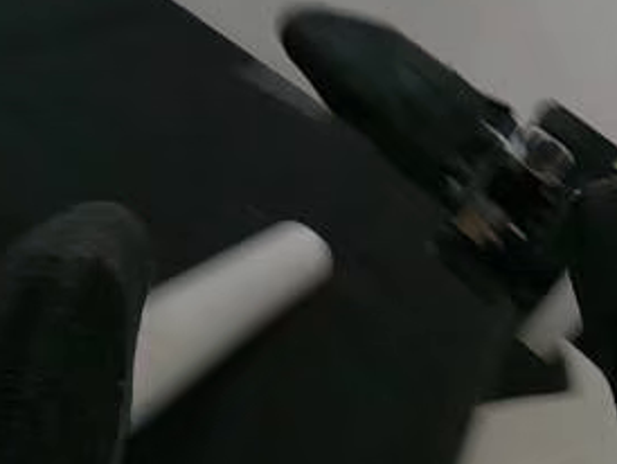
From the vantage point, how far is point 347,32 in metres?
0.282

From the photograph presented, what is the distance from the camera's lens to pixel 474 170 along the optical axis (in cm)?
29.0

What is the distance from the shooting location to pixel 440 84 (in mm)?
288

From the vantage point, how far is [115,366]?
8.4cm

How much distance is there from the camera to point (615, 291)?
9.1 centimetres

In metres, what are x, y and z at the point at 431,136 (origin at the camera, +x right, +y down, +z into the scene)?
(0.039, -0.031, 0.286)

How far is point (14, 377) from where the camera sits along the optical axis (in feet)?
0.231

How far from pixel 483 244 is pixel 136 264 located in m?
0.218

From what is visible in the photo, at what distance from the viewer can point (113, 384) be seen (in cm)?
8.3

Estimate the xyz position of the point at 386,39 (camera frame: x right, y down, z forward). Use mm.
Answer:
(25, -62, 287)

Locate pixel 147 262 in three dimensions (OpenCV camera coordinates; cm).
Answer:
(-1.7, 0.3, 9.9)

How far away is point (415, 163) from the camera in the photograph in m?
0.292

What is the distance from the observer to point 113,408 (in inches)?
3.27
